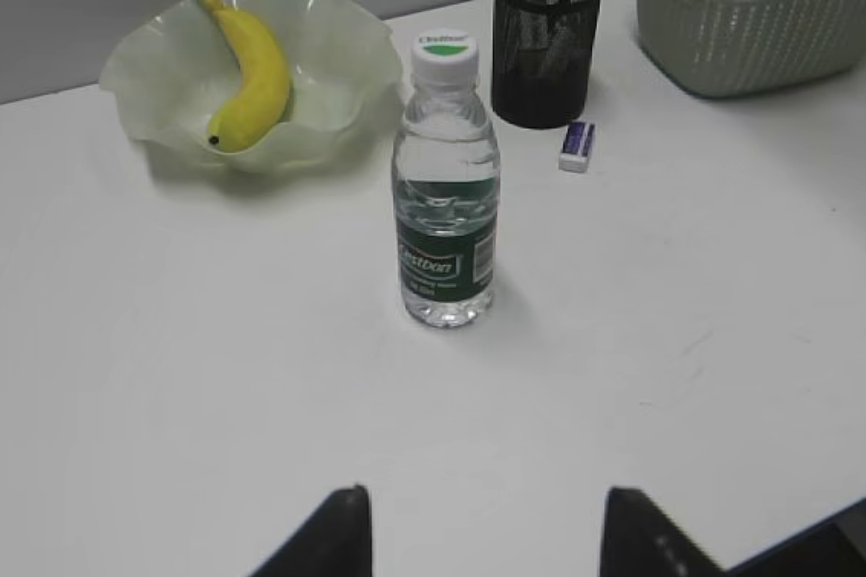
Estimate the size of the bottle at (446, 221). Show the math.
Physical span: about 16.9 cm
Edges: (446, 29), (446, 326)
Span in pixels = 326 - 29 = 297 px
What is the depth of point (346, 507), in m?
0.11
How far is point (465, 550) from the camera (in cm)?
36.8
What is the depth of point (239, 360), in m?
0.44
